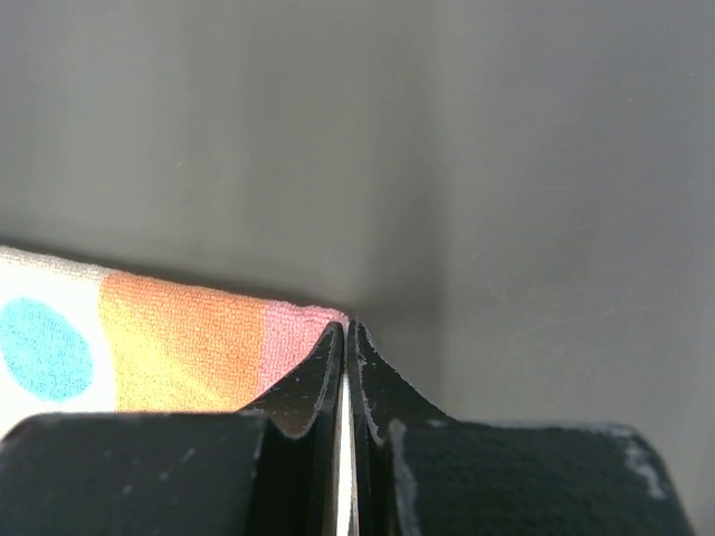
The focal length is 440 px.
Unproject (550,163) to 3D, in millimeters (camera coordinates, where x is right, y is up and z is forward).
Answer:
(58, 33, 131)

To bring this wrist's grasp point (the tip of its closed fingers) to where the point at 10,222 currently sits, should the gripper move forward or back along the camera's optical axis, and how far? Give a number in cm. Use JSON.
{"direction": "forward", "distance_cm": 2.4}

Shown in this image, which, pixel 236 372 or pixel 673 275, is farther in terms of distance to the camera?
pixel 236 372

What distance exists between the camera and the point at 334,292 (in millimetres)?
151

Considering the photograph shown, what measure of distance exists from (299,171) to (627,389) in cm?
12.7

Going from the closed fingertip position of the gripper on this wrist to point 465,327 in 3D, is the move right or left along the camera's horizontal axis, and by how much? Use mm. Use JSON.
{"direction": "right", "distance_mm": 39}

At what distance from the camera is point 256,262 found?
0.510 feet

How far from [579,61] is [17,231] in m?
0.211

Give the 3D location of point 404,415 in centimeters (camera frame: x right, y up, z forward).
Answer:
(0.8, -2.5, 7.5)

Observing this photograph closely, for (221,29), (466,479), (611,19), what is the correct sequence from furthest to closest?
(221,29), (611,19), (466,479)

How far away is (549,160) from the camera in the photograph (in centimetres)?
13.1

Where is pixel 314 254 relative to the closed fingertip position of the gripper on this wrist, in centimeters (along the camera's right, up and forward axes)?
(-1.1, 2.6, 0.2)

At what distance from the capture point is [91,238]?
0.549 feet

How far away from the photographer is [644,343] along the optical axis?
0.134 meters

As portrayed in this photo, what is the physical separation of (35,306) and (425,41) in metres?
0.166

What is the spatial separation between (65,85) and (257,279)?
10.1cm

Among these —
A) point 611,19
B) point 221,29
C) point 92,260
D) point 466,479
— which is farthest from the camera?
point 92,260

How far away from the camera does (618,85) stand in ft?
0.409

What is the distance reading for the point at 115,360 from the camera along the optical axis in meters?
0.159

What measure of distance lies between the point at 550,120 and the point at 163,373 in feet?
0.507

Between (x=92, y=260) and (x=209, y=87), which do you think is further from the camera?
(x=92, y=260)

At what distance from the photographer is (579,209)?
0.132 m

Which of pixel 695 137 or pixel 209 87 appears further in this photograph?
pixel 209 87

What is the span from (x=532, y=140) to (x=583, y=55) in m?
0.027

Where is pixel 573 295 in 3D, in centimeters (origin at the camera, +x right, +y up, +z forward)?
(6.8, -0.7, 13.6)

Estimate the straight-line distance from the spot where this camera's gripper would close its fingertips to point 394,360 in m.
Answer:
0.020

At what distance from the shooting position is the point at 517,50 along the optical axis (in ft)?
0.421
